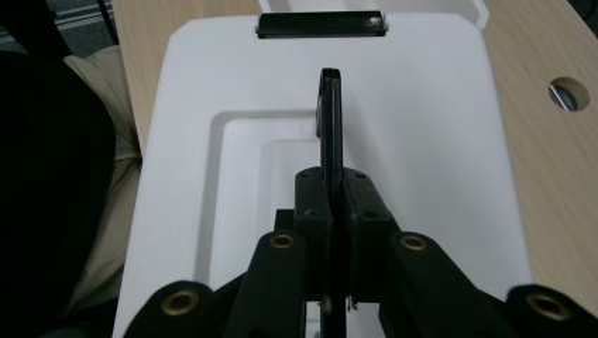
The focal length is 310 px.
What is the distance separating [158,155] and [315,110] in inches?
3.01

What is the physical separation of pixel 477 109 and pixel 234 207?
114 mm

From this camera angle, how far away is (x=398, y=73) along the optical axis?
14.6 centimetres

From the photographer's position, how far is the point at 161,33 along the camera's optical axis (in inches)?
15.95

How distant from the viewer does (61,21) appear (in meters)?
1.225

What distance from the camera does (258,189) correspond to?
5.28 inches

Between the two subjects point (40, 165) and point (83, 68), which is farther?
point (83, 68)

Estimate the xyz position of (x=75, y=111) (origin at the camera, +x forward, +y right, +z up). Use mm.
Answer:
(416, -305, 78)

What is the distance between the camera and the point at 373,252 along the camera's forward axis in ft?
0.240

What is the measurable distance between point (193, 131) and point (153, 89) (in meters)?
0.277

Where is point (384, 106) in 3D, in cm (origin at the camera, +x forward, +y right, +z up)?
(14.0, 3.9, 2.9)

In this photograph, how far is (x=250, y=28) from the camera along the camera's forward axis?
166mm

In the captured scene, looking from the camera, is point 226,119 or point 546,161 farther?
point 546,161

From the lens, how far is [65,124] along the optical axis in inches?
15.72

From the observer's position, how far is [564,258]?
12.64 inches

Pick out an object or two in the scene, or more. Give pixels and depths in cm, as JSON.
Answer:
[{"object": "lid", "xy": [423, 141], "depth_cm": 13.0}, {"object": "thin upright handle", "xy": [330, 113], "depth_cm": 9.9}]

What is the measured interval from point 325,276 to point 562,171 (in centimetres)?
40.8

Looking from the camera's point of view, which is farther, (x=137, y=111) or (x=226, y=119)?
(x=137, y=111)
